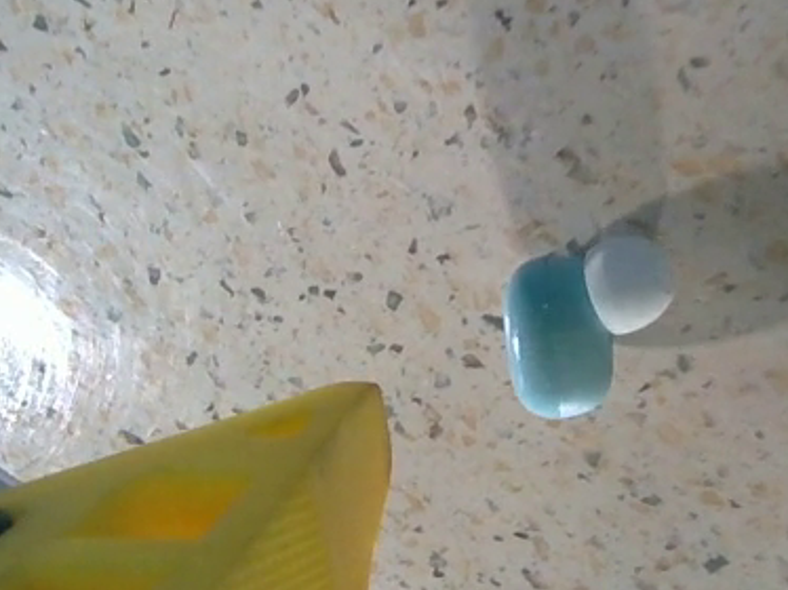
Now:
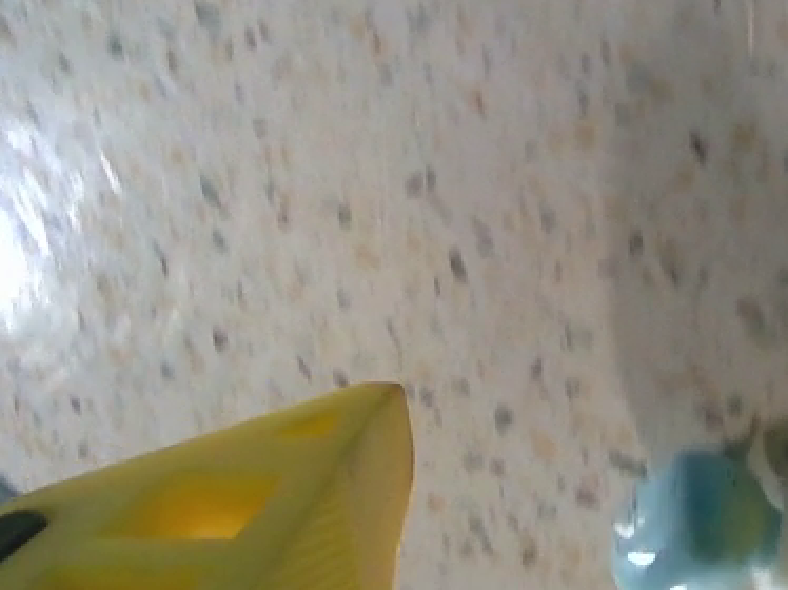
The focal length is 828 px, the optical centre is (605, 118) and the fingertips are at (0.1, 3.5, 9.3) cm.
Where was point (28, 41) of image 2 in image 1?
out of view
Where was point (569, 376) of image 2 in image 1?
[439, 245]
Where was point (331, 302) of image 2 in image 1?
[241, 219]
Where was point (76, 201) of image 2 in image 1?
[22, 168]
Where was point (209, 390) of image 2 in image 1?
[151, 328]
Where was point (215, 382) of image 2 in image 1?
[155, 319]
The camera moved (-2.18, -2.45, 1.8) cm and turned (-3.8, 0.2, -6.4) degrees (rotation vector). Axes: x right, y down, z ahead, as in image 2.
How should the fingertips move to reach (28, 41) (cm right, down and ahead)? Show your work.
In image 1: out of view, so can't triangulate
Estimated depth: about 11.7 cm
Right of the camera = (x - centre x) * depth / focal length = (28 - 605) * 11.7 / 828 = -8.2 cm
Down from the camera = (y - centre y) * depth / focal length = (41 - 118) * 11.7 / 828 = -1.1 cm
Offset = (right, down, depth) - fingertips = (-8.2, -1.1, 11.7) - (0.1, 3.5, 9.3) = (-8.3, -4.6, 2.4) cm
Between the fingers? no
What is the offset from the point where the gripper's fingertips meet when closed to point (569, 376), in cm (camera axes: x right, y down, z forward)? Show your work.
In image 1: (439, 245)
Lens distortion: small
With the camera's turn undone = (439, 245) rotated by (3.8, -0.2, 6.4) degrees = (427, 170)
Shift in y = 170 - 376 = -206 px
Pixels from centre = 170 - 118 = 52 px
Depth = (focal length * move down - pixels from centre * move ahead) / shift = (828 * (-2.45) - 52 * 1.8) / (-206) = (-2028.6 - 93.6) / (-206) = -2122.2 / (-206) = 10.3 cm
Right of the camera = (x - centre x) * depth / focal length = (569 - 605) * 10.3 / 828 = -0.4 cm
Down from the camera = (y - centre y) * depth / focal length = (376 - 118) * 10.3 / 828 = 3.2 cm
Offset = (right, down, depth) - fingertips = (-0.4, 3.2, 10.3) - (0.1, 3.5, 9.3) = (-0.5, -0.3, 1.0) cm
Between the fingers? maybe
